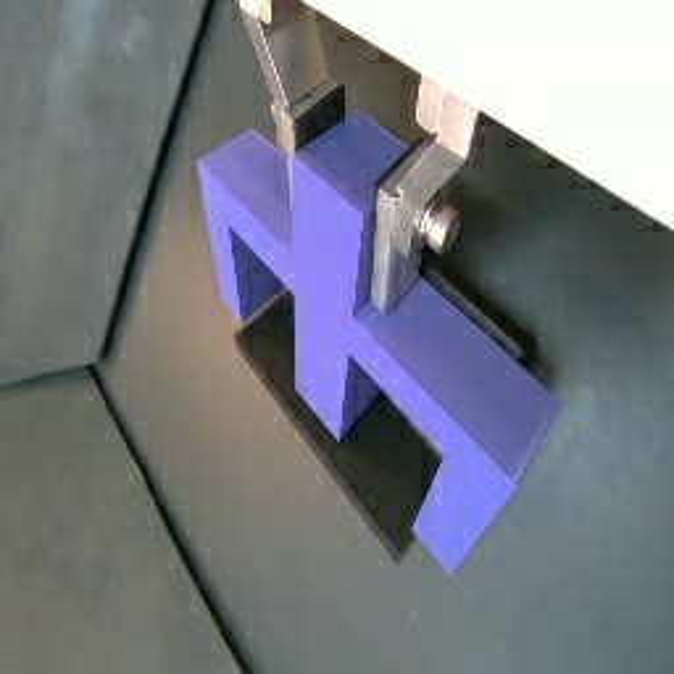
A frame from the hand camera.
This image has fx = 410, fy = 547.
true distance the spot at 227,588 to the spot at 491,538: 0.18 meters
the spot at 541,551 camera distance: 0.18 meters
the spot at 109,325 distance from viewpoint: 0.35 meters
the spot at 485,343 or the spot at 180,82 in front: the spot at 485,343
